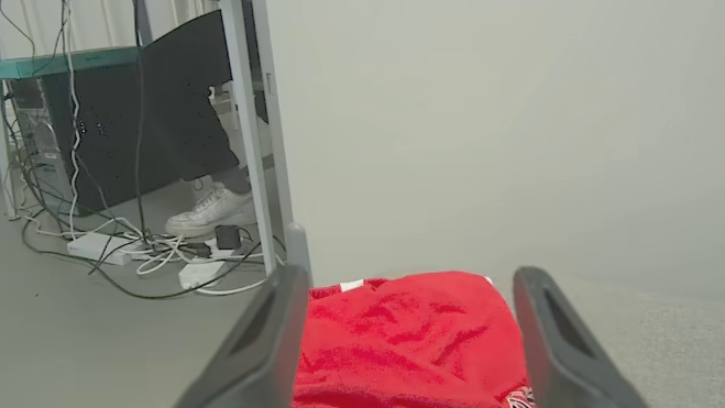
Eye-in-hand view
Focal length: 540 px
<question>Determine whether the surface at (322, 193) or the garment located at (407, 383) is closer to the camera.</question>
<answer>The nearer one is the garment located at (407, 383).</answer>
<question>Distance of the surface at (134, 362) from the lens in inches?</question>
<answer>I'd estimate 46.1 inches.</answer>
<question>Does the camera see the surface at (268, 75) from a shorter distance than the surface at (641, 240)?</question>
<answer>Nope</answer>
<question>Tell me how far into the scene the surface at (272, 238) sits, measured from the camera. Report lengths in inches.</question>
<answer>The surface at (272, 238) sits about 47.4 inches away.</answer>
